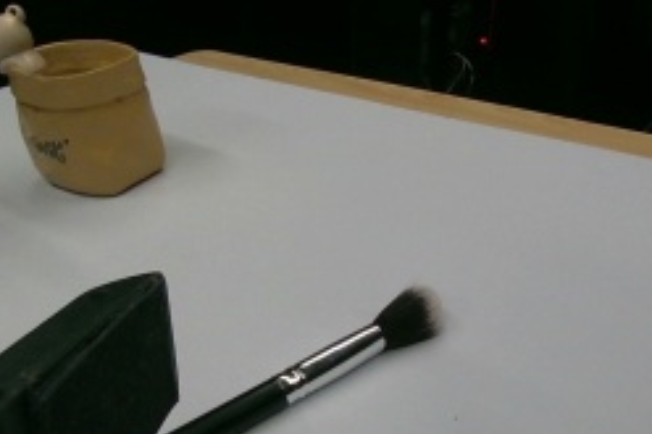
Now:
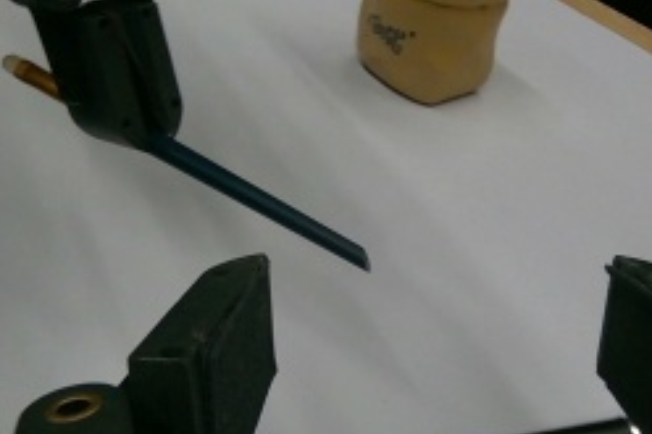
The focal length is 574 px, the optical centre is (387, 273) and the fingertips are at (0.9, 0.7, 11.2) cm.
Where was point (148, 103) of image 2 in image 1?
out of view
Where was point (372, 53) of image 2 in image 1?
[47, 170]
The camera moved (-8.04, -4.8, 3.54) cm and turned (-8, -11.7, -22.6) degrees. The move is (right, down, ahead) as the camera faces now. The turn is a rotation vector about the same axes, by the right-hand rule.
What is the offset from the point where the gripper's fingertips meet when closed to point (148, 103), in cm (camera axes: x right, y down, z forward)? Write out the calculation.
In image 1: out of view, so can't triangulate
Estimated depth ≈ 17.0 cm
Right of the camera = (x - centre x) * depth / focal length = (148 - 387) * 17.0 / 574 = -7.1 cm
Down from the camera = (y - centre y) * depth / focal length = (103 - 273) * 17.0 / 574 = -5.0 cm
Offset = (right, down, depth) - fingertips = (-7.1, -5.0, 17.0) - (0.9, 0.7, 11.2) = (-8.0, -5.7, 5.8) cm
Between the fingers? no
